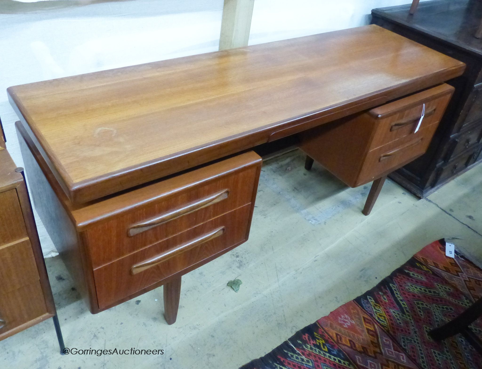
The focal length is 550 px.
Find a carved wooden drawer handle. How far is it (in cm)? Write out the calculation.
Pixel: (177, 212)
Opposite edges: (127, 233), (228, 192)
Apparent size = sqrt((228 - 127)^2 + (233 - 192)^2) = 109 px
Real size ≈ 22.8 cm
Distance = focal length * real size / apparent size = 550 * 22.8 / 109 = 115.0 cm
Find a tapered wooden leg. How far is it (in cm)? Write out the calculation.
Pixel: (171, 300)
Opposite edges: (169, 323), (174, 279)
Apparent size = sqrt((174 - 169)^2 + (323 - 279)^2) = 44 px
Real size ≈ 12.1 cm
Distance = focal length * real size / apparent size = 550 * 12.1 / 44 = 151.2 cm
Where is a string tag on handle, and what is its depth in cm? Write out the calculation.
Pixel: (420, 119)
Opposite edges: (415, 132), (424, 104)
Apparent size = sqrt((424 - 415)^2 + (132 - 104)^2) = 29 px
Real size ≈ 9.0 cm
Distance = focal length * real size / apparent size = 550 * 9.0 / 29 = 170.7 cm
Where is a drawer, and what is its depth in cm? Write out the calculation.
Pixel: (175, 210)
Opposite edges: (89, 250), (260, 166)
Apparent size = sqrt((260 - 89)^2 + (250 - 166)^2) = 191 px
Real size ≈ 39.6 cm
Distance = focal length * real size / apparent size = 550 * 39.6 / 191 = 114.0 cm
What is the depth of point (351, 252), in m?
1.87
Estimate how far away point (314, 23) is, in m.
1.89
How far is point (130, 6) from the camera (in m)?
1.39
